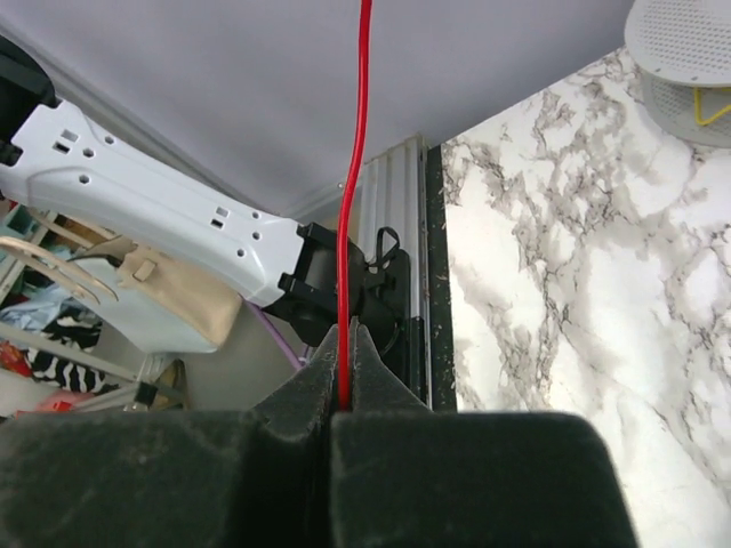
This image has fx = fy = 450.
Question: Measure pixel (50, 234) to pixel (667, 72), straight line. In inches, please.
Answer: around 87.9in

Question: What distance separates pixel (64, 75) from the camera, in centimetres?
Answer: around 53.9cm

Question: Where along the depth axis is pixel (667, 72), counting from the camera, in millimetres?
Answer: around 324mm

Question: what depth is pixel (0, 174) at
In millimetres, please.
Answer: around 272mm

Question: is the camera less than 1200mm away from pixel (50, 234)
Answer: no

